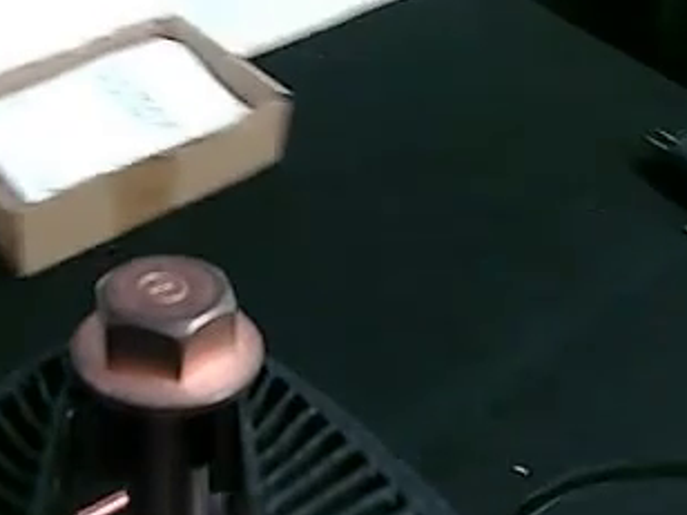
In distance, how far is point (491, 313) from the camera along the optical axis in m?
0.56

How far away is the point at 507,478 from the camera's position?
49.4 cm

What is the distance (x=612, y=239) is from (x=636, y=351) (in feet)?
0.27

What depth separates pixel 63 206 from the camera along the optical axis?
20.31 inches

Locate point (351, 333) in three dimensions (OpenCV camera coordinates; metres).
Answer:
(0.004, 0.039, 0.532)

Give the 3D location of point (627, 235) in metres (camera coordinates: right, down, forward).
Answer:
(0.167, -0.014, 0.628)

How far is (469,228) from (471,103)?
0.393 feet

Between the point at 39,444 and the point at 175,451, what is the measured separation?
1.7 centimetres

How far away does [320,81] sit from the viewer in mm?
671

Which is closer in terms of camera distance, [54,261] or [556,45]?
[54,261]

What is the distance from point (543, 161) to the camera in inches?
25.89

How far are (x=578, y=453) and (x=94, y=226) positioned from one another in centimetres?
27.1

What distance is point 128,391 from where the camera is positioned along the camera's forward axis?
0.366 feet

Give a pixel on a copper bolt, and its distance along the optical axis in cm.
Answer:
(168, 346), 11.0 cm

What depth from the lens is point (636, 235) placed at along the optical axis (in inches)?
24.79

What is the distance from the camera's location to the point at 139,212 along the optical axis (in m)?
0.56
